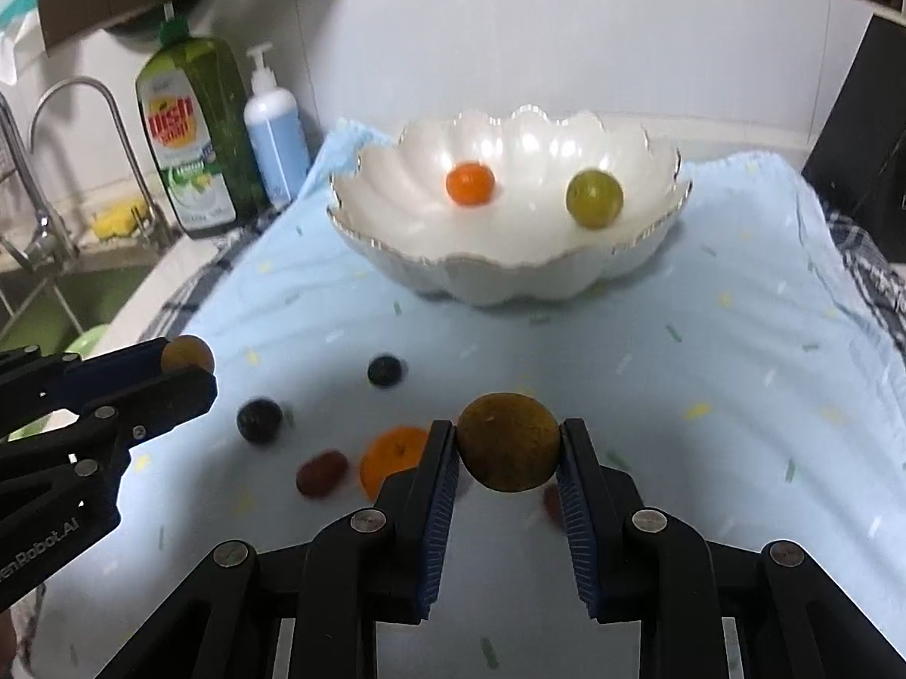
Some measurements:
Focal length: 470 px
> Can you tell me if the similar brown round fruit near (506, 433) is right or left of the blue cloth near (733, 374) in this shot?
left
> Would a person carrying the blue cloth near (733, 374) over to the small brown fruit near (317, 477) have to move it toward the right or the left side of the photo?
left
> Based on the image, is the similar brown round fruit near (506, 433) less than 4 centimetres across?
Yes
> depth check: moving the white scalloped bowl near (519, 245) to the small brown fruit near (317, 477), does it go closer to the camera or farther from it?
closer
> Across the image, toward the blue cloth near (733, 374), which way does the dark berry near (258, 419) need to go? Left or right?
right
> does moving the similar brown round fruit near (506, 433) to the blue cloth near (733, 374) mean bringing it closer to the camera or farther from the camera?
farther
